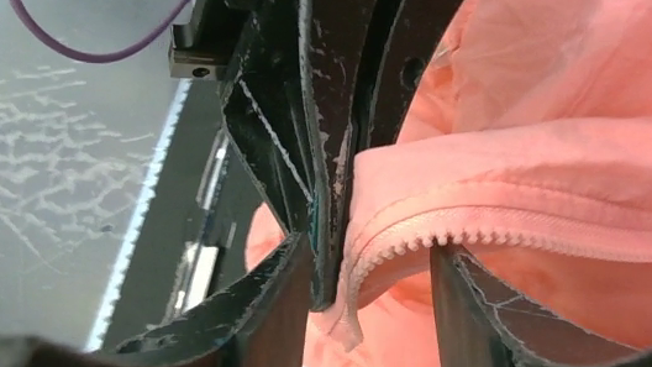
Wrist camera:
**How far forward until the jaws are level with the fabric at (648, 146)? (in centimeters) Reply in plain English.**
In the gripper's forward direction, the gap from the tips to the fabric at (648, 146) measures 1.8 centimeters.

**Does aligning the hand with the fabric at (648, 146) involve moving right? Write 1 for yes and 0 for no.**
1

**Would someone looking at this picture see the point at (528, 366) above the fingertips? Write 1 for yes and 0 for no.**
0.

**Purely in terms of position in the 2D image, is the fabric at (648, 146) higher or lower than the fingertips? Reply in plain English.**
The fabric at (648, 146) is higher in the 2D image.

